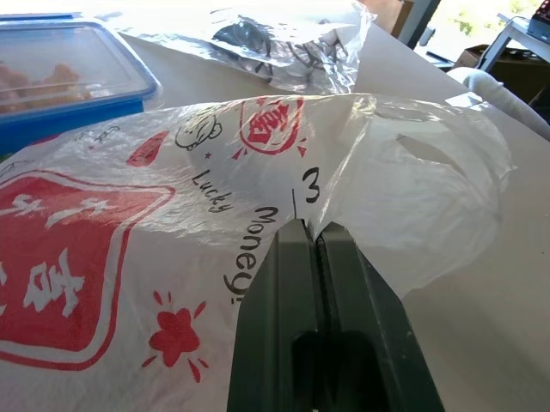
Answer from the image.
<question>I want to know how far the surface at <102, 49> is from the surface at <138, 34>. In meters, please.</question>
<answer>I'd say 0.183 m.</answer>
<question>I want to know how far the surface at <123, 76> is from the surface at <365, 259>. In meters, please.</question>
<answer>I'd say 0.247 m.</answer>
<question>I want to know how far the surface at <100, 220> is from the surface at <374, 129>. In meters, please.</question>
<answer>I'd say 0.114 m.</answer>
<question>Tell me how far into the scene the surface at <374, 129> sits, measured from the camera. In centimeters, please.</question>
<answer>Depth: 12.5 cm.</answer>
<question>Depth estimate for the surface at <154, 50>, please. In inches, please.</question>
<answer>Depth: 16.6 in.</answer>
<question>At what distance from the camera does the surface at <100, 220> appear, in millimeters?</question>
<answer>Around 138 mm.</answer>
